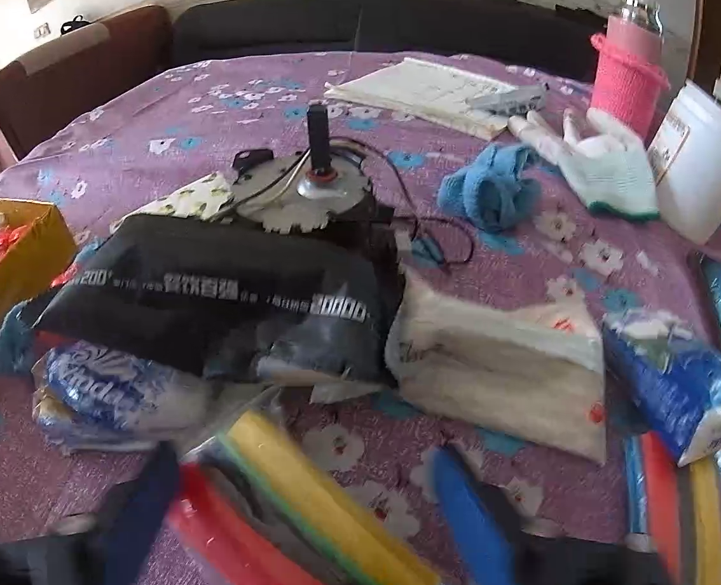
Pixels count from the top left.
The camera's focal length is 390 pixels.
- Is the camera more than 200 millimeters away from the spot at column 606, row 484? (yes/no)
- No
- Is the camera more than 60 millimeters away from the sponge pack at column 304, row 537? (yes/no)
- Yes
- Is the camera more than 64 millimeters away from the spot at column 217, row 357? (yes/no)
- Yes
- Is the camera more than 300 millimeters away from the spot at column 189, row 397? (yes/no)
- No
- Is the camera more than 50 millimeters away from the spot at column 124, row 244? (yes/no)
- Yes
